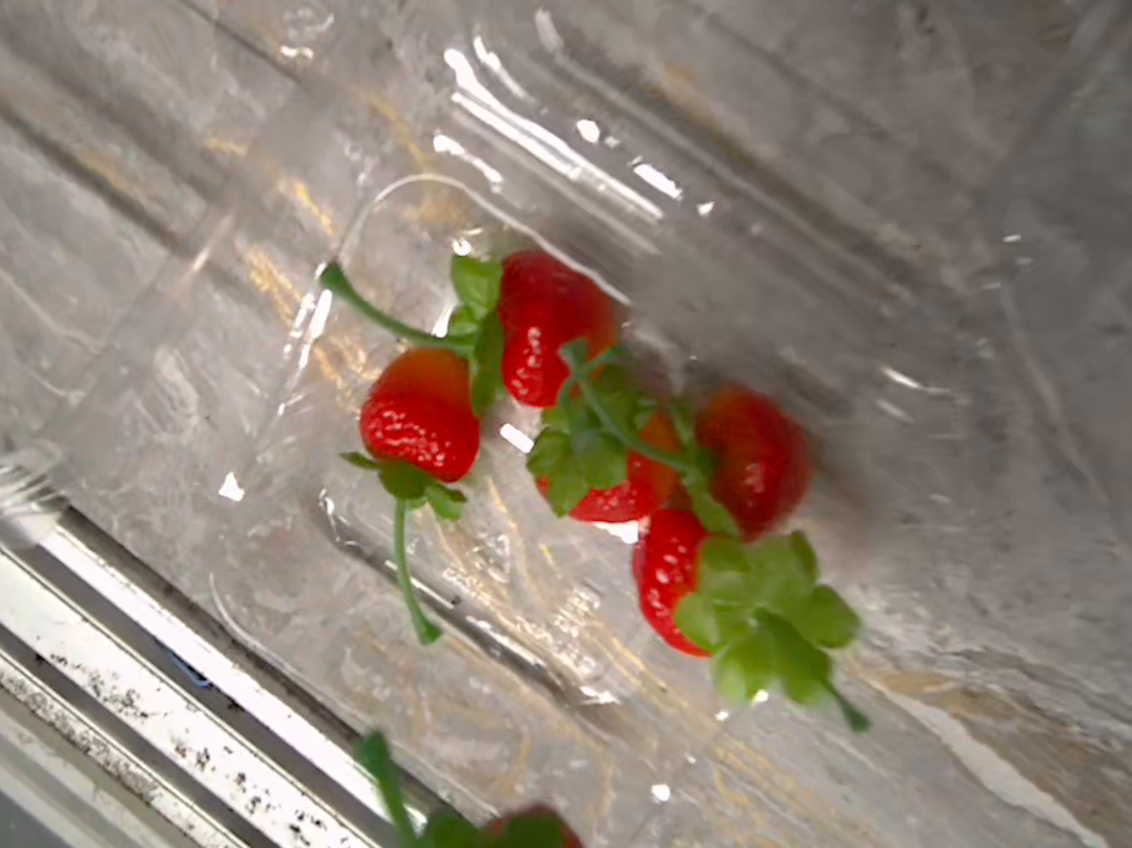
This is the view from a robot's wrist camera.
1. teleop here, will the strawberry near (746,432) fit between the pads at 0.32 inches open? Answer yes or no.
No
